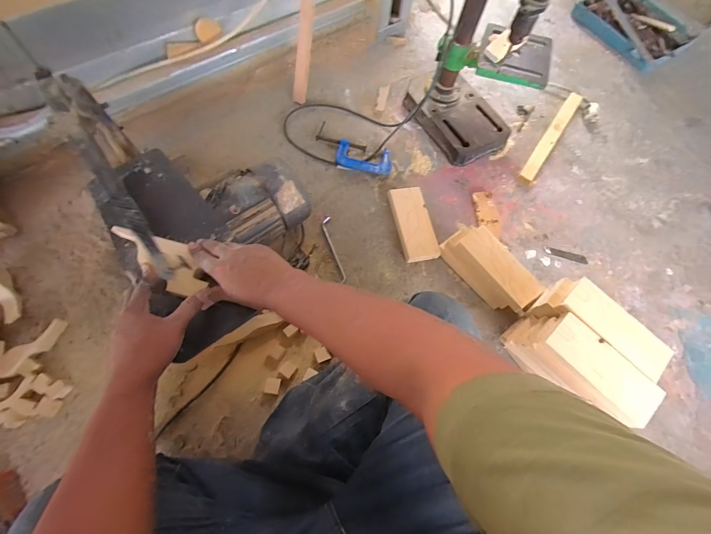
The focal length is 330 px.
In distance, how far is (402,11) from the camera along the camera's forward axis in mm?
933

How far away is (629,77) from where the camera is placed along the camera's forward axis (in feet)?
3.248

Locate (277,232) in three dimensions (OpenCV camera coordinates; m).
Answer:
(-0.150, -0.066, 0.639)

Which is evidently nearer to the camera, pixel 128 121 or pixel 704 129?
pixel 128 121

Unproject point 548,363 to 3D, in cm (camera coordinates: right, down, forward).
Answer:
(32.4, 16.1, 55.9)

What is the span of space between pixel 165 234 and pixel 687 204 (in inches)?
47.19

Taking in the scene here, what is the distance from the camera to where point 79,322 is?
64.1 centimetres

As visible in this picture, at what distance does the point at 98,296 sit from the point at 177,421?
0.285 meters

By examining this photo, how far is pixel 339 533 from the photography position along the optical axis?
1.152ft

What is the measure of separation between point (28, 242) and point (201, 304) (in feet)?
1.553

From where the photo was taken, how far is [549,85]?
3.179 feet

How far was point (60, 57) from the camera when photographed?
53.3 centimetres

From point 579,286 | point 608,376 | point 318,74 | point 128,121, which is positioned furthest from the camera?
point 318,74

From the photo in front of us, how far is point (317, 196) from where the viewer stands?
0.785m

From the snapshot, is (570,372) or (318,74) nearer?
(570,372)

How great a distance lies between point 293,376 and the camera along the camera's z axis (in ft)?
2.084

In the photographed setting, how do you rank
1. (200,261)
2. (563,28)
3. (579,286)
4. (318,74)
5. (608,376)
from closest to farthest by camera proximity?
(200,261) → (608,376) → (579,286) → (318,74) → (563,28)

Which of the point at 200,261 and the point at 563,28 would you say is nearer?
the point at 200,261

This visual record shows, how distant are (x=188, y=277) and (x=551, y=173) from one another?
86.7cm

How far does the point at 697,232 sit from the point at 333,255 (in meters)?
0.898

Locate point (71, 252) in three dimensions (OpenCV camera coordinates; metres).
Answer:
(-0.563, -0.028, 0.663)

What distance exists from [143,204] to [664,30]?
148.2 cm

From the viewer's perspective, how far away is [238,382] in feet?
2.079
